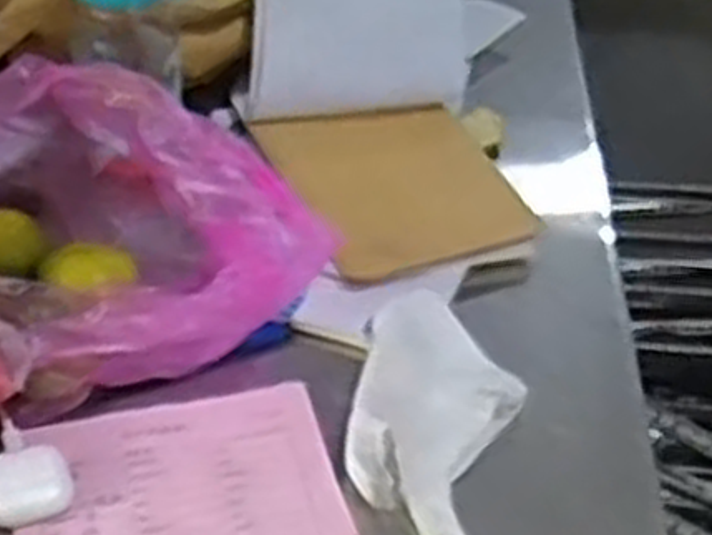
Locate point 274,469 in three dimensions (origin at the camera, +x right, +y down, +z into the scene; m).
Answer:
(-0.044, 0.110, 0.690)

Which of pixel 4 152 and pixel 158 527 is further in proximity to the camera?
pixel 4 152

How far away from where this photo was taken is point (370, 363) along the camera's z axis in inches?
28.84

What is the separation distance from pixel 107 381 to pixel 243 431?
0.08 meters

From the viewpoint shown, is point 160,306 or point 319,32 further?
point 319,32

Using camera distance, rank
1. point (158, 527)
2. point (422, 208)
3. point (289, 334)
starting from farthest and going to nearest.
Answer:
point (422, 208), point (289, 334), point (158, 527)

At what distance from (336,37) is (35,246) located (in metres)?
0.28

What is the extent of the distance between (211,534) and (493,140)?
398 millimetres

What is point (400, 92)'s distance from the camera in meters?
0.94

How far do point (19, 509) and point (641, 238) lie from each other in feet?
2.70

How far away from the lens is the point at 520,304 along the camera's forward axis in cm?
80.7

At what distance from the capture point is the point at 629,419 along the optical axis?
0.73 metres

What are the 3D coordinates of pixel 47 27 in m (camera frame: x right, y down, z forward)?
(-0.217, -0.169, 0.886)

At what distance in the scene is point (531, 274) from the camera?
32.86 inches

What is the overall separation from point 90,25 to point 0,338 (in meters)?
0.25

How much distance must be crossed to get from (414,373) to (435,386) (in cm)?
1.4

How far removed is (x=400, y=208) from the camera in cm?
85.7

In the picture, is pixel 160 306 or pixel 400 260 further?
pixel 400 260

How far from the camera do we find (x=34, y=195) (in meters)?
0.84

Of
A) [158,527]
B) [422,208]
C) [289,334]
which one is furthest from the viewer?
[422,208]

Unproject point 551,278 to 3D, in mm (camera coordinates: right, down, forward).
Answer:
(126, 7, 835)

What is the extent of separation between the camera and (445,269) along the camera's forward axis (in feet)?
2.69

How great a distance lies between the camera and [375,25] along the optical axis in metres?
0.95
